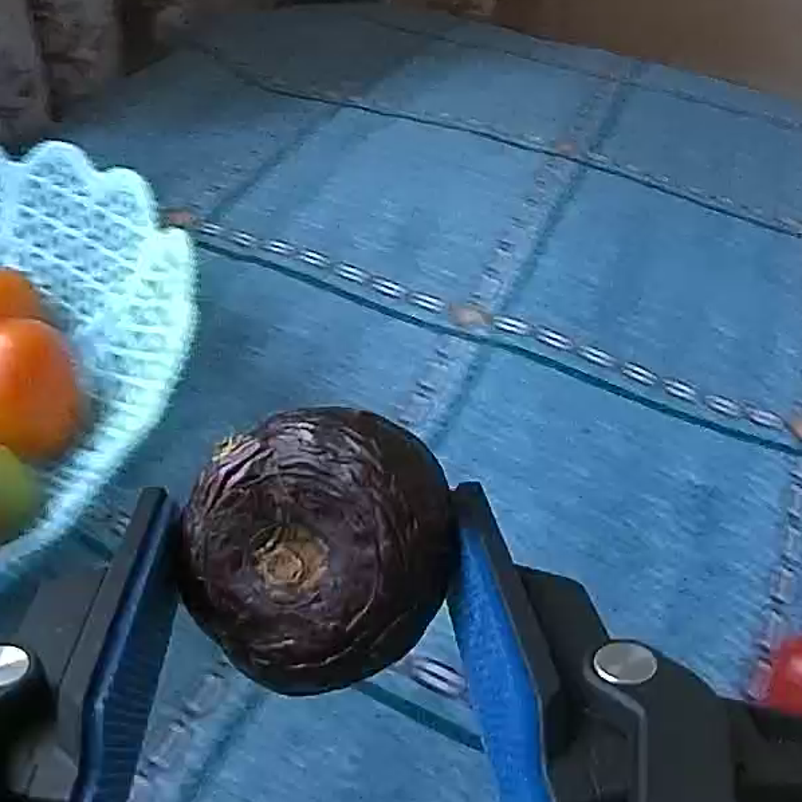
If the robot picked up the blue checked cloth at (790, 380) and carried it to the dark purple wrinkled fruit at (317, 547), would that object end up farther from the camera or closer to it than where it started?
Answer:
closer
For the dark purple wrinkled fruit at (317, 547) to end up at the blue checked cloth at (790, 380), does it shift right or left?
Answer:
right
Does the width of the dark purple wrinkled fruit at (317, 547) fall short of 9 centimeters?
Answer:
yes
